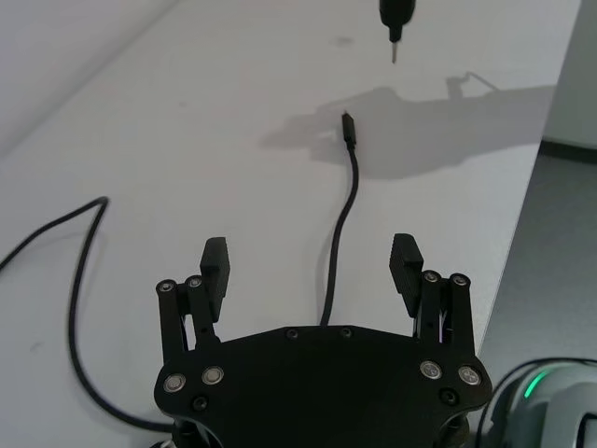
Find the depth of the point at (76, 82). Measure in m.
~0.523 meters
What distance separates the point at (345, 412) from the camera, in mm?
~103 millimeters
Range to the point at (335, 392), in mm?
~108 millimeters
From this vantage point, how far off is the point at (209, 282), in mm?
~163 millimeters
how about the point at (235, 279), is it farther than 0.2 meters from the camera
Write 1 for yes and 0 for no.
1
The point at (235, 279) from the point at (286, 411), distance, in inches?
~8.5 inches
